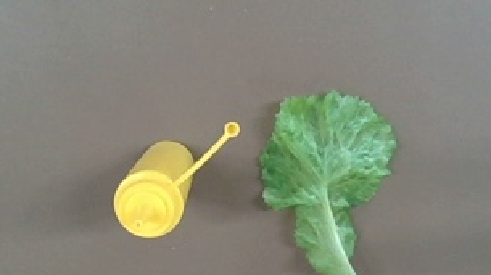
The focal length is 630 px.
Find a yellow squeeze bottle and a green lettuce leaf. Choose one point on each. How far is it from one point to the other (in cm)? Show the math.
Yellow squeeze bottle: pixel (150, 198), depth ≈ 41.3 cm
Green lettuce leaf: pixel (329, 150), depth ≈ 53.9 cm
Difference in the image plane ≈ 14.6 cm
Depth difference = 53.9 − 41.3 = 12.6 cm
Total distance = √(difference in the image plane² + depth difference²) = √(14.6² + 12.6²) = 19.3 cm
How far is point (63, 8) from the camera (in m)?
0.535
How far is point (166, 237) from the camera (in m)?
0.576
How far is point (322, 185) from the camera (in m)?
0.539
